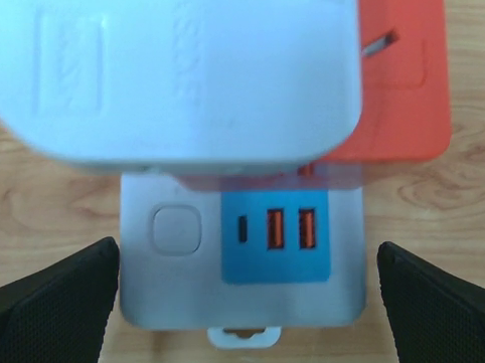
**To place the white plug at x=167, y=58 at the power strip at x=245, y=259, would a person move it down or up in the picture?**
down

**Measured from the camera, is the power strip at x=245, y=259 closer or farther than the white plug at x=167, y=58?**
farther

**left or right: which way should the white plug at x=167, y=58 move to be centred horizontally in the shot?**
right

**which direction does the white plug at x=167, y=58 need to be dragged to reach the power strip at x=245, y=259, right or left?**
right

